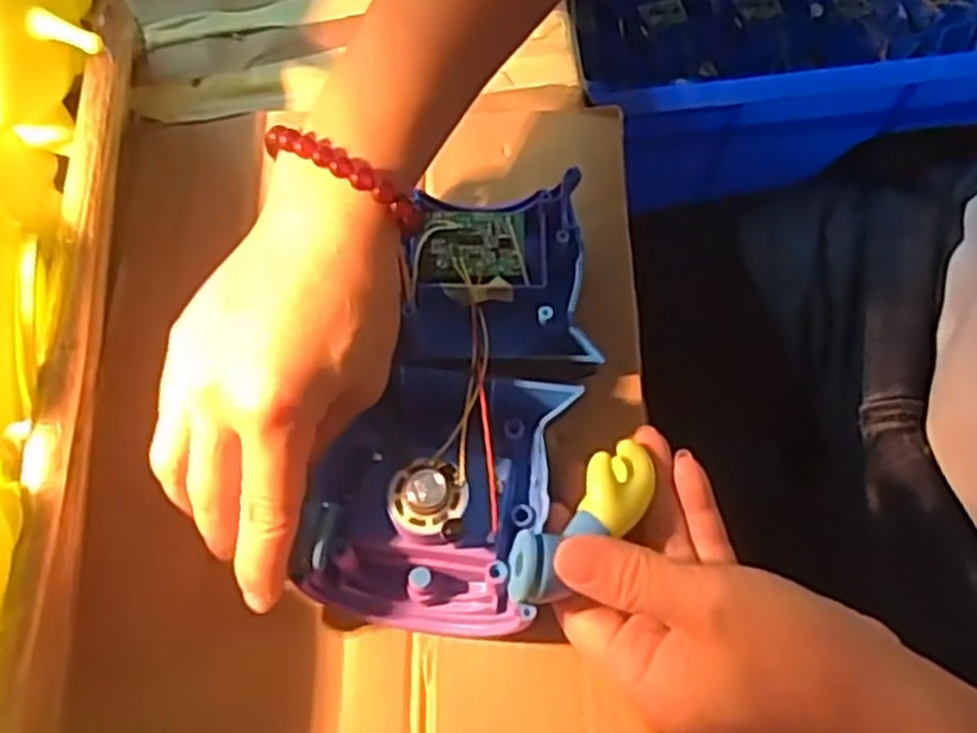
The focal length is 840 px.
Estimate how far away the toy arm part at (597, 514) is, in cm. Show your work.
Opposite edges: (648, 453), (510, 597)
Actual size ≈ 6.8 cm
Size in pixels = sqrt((648 - 510)^2 + (597 - 453)^2) = 199 px
Depth = focal length * actual size / size in pixels = 840 * 6.8 / 199 = 28.7 cm
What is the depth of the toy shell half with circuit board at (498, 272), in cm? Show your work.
Opposite edges: (396, 357), (603, 357)
Actual size ≈ 8.3 cm
Size in pixels = 603 - 396 = 207 px
Depth = focal length * actual size / size in pixels = 840 * 8.3 / 207 = 33.7 cm
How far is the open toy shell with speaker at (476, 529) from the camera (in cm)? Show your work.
Opposite edges: (461, 366), (403, 628)
Actual size ≈ 9.6 cm
Size in pixels = sqrt((461 - 403)^2 + (628 - 366)^2) = 268 px
Depth = focal length * actual size / size in pixels = 840 * 9.6 / 268 = 30.1 cm
